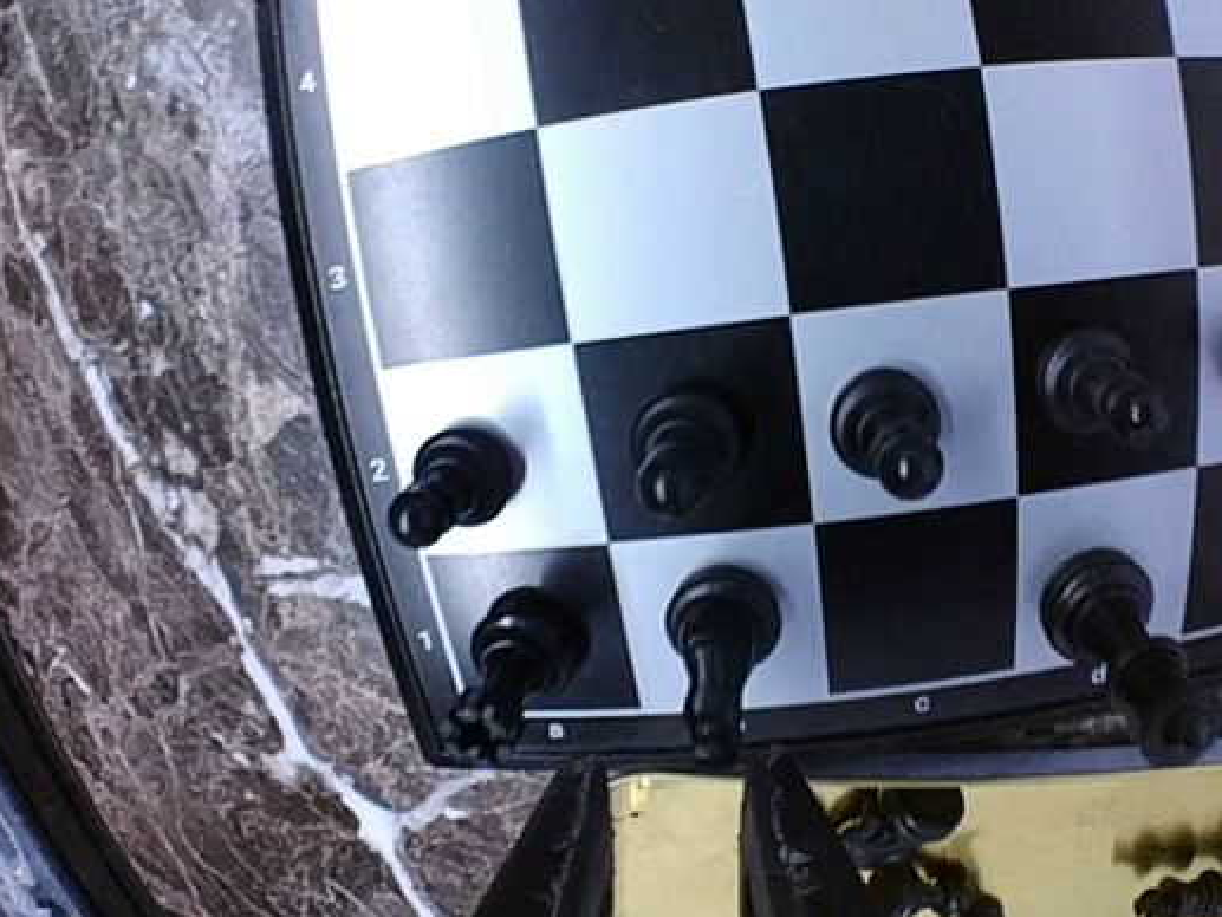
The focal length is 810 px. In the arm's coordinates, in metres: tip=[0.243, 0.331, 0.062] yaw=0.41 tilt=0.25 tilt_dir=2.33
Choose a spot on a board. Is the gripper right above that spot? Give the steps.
Board: at (887, 187)
Where the gripper would land: (681, 756)
Offset right in the image ≈ 0.026 m
Offset up in the image ≈ 0.073 m
Image right, in the arm's axes = (cos(yaw), sin(yaw)) = (cos(0.41), sin(0.41)) = (0.917, 0.399)
Image up, in the arm's axes = (-sin(yaw), cos(yaw)) = (-0.399, 0.917)
Move = offset right × image right + offset up × image up = 0.026 × (0.917, 0.399) + 0.073 × (-0.399, 0.917) = (-0.005, 0.077) m
New position = tip + move = (0.243, 0.331) + (-0.005, 0.077) = (0.238, 0.408) m
Length of the move = √((-0.005)² + 0.077²) = 0.077 m
Lined up (within 0.02 m)? 0.077 ≥ 0.02, so no
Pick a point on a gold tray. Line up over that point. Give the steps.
Gold tray: at (1074, 814)
Where the gripper would land: (681, 756)
Offset right in the image ≈ 0.082 m
Offset up in the image ≈ -0.053 m
Image right, in the arm's axes = (cos(yaw), sin(yaw)) = (cos(0.41), sin(0.41)) = (0.917, 0.399)
Image up, in the arm's axes = (-sin(yaw), cos(yaw)) = (-0.399, 0.917)
Move = offset right × image right + offset up × image up = 0.082 × (0.917, 0.399) + (-0.053) × (-0.399, 0.917) = (0.096, -0.016) m
New position = tip + move = (0.243, 0.331) + (0.096, -0.016) = (0.339, 0.315) m
Length of the move = √(0.096² + (-0.016)²) = 0.097 m
Lined up to begin with (within 0.02 m)? 0.097 ≥ 0.02, so no
